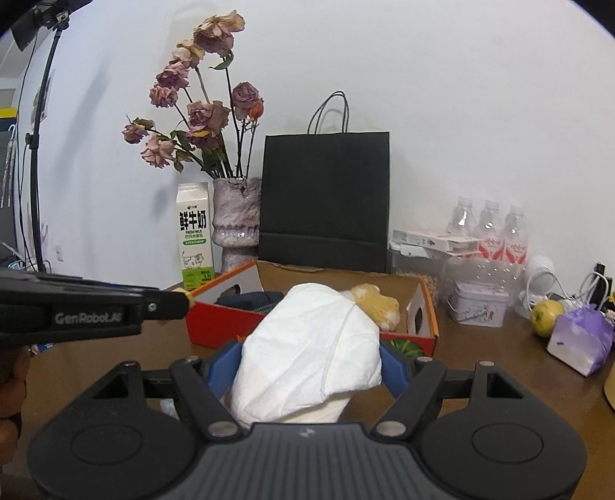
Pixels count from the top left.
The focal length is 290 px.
Depth reading at the spot at (470, 150) (metres)? Roughly is fine. Answer in JSON.
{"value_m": 0.49}
I'd like the distance from the camera to the spot at (253, 413). Report lengths in metres. Roughly is fine. Answer in JSON.
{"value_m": 0.10}
In this image, is the spot at (382, 142) over 0.9 m away from the camera? Answer in JSON.
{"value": false}
Which is closest to the camera between the spot at (489, 294) and the spot at (199, 89)? Answer in JSON.
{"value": "spot at (489, 294)"}
What's the depth of the spot at (424, 145) in this frame (metres)? Roughly is fine. Answer in JSON.
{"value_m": 0.52}
